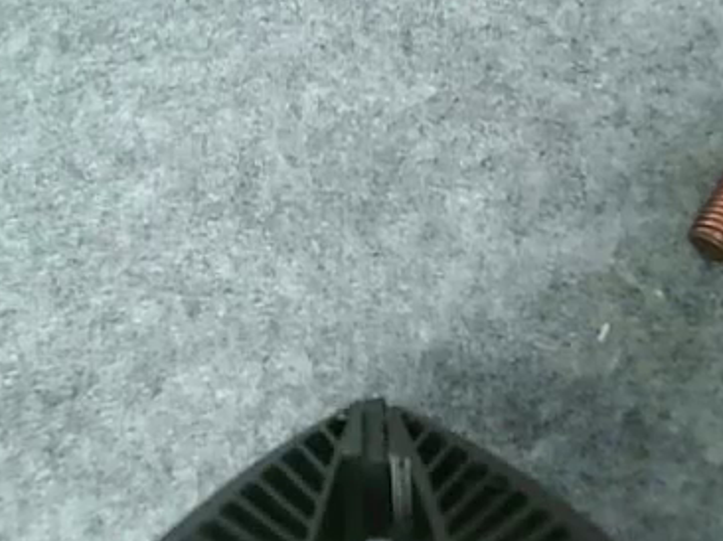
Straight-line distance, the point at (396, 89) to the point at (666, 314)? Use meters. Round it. 0.07
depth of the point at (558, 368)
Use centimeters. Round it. 16
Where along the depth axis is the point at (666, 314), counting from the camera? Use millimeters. 161
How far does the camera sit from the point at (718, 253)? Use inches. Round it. 6
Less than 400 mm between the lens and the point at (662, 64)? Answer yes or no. yes
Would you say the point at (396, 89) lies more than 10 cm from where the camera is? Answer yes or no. yes
